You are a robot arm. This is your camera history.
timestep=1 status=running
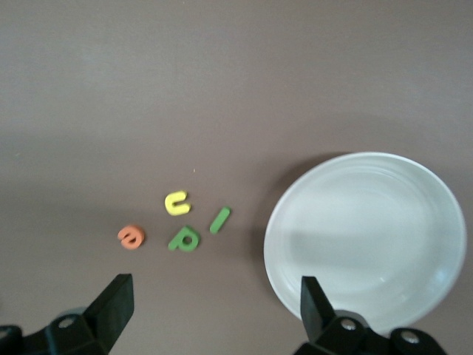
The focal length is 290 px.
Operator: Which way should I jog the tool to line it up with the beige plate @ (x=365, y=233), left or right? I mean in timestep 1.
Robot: Right.
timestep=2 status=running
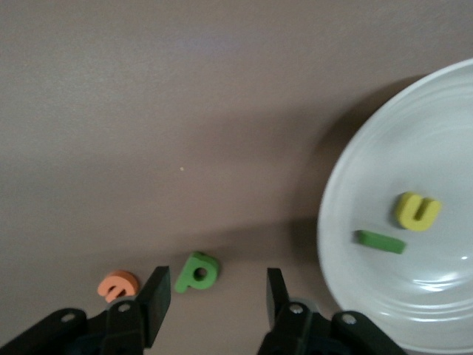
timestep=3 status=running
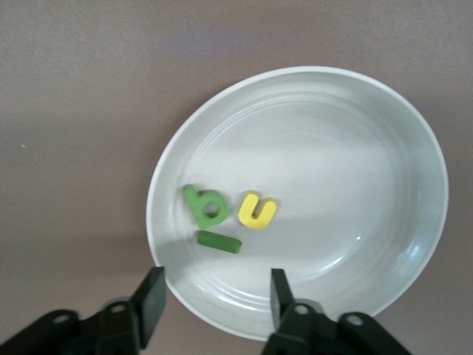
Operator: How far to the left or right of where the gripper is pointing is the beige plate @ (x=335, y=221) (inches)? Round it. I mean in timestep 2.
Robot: Right by 3 in.
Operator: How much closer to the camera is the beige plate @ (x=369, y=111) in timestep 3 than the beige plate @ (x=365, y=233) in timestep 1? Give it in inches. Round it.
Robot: 5 in.
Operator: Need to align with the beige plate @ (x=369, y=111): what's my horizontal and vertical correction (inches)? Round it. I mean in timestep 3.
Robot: Right by 4 in, then up by 4 in.
